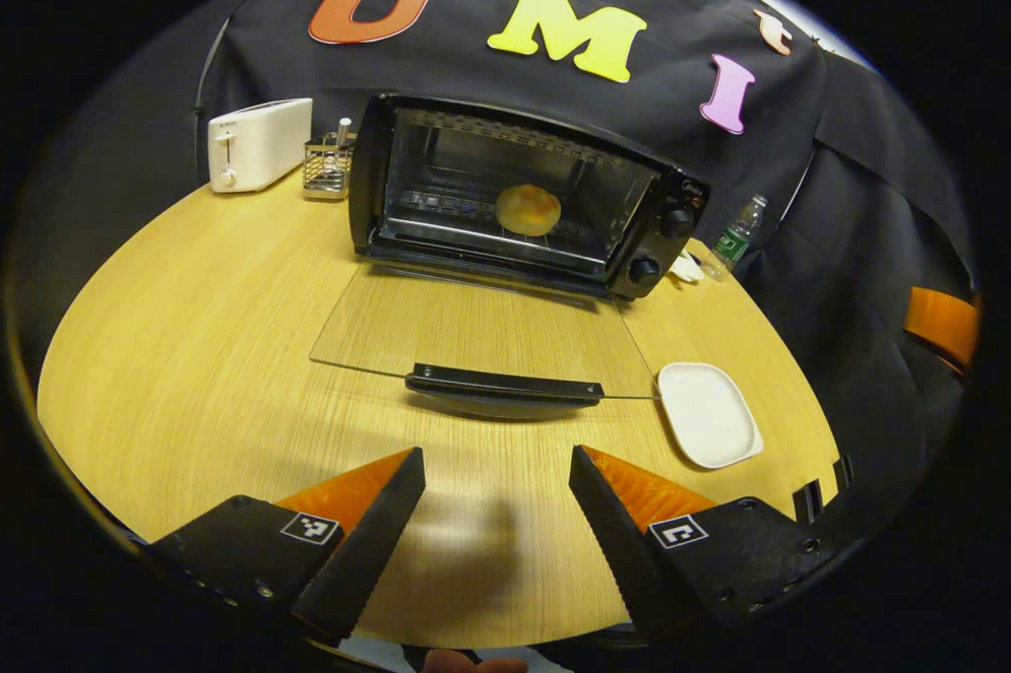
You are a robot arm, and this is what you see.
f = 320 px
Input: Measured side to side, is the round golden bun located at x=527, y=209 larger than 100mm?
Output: no
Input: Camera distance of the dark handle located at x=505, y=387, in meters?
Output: 0.197m
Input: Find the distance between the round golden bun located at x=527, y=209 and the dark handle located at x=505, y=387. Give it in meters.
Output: 0.191m
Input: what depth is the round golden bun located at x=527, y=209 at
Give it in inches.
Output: 11.5in
